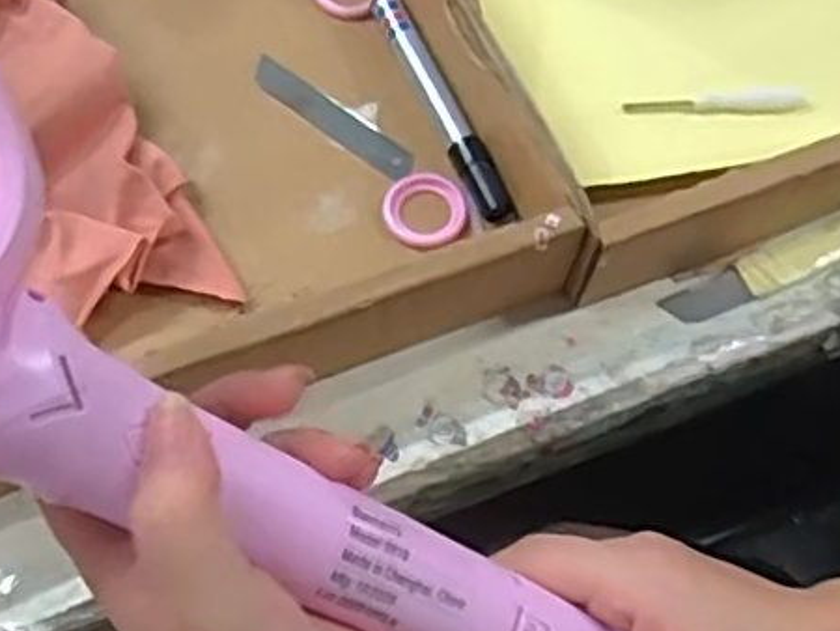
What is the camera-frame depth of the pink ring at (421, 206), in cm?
47.3
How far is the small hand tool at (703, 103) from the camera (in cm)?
49.8
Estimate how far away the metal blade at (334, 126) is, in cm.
50.2
